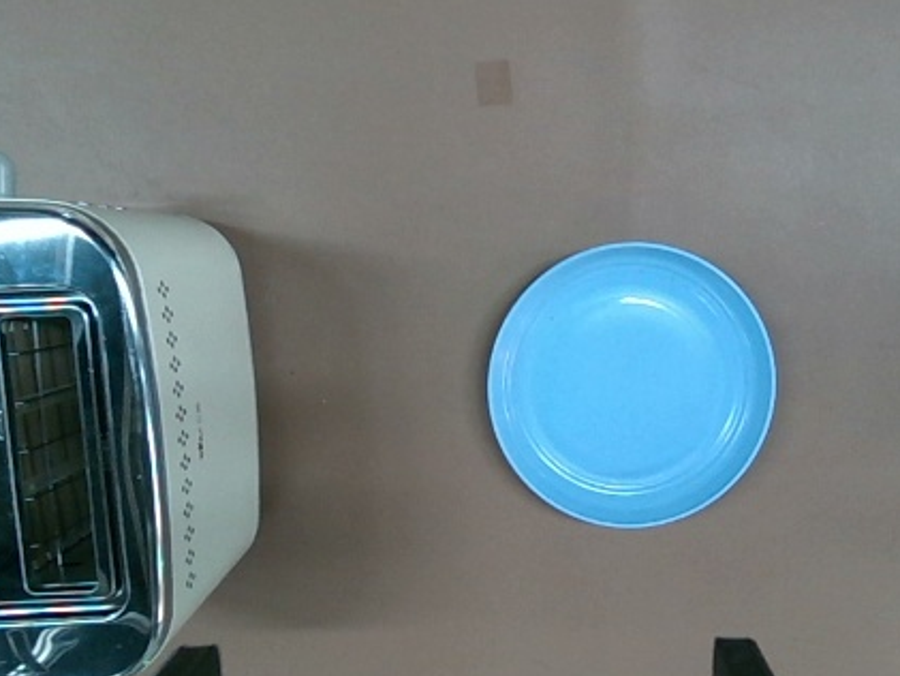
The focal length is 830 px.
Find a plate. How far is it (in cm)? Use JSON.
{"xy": [631, 381], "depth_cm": 58.3}
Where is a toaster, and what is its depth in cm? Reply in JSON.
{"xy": [95, 321], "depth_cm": 39.6}
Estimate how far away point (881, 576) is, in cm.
61.3
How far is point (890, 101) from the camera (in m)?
0.573
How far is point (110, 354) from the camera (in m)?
0.400
